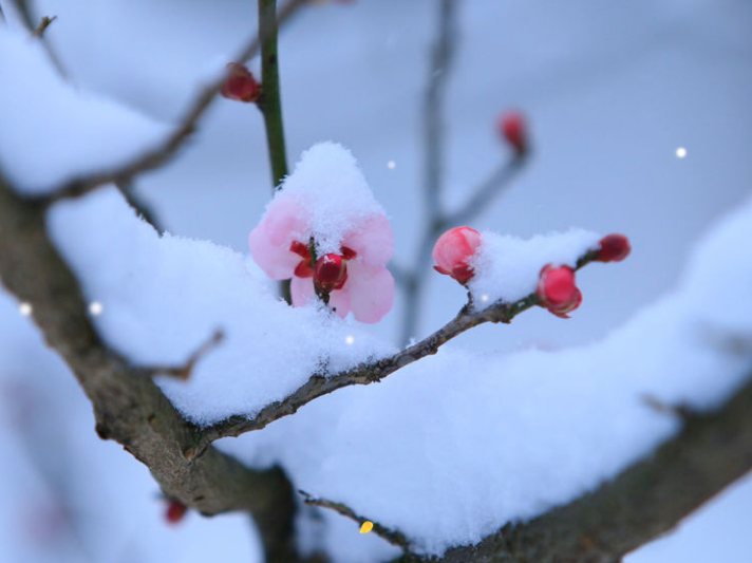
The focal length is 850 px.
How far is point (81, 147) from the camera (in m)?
0.097
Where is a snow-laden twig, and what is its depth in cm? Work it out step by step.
Location: (381, 364)
Edge pixels: (207, 440), (597, 254)
Span in pixels = sqrt((597 - 207)**2 + (440 - 254)**2) = 432 px
Real span ~ 6.2 cm
Distance = focal length * real span / span in pixels = 850 * 6.2 / 432 = 12.2 cm
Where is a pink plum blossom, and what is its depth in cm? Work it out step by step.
Location: (332, 269)
Edge pixels: (254, 229), (393, 288)
Span in pixels = sqrt((393 - 254)**2 + (288 - 229)**2) = 151 px
Real span ~ 2.4 cm
Distance = focal length * real span / span in pixels = 850 * 2.4 / 151 = 13.5 cm
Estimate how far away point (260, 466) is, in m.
0.161
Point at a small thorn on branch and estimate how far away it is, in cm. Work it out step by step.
Location: (359, 520)
Edge pixels: (298, 490), (409, 545)
Span in pixels = sqrt((409 - 298)**2 + (545 - 490)**2) = 124 px
Real span ~ 2.1 cm
Distance = focal length * real span / span in pixels = 850 * 2.1 / 124 = 14.4 cm
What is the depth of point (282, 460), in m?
0.163
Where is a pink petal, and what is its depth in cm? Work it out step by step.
Location: (278, 239)
Edge pixels: (269, 277), (286, 198)
Span in pixels = sqrt((286 - 269)**2 + (277 - 198)**2) = 81 px
Real span ~ 1.3 cm
Distance = focal length * real span / span in pixels = 850 * 1.3 / 81 = 13.6 cm
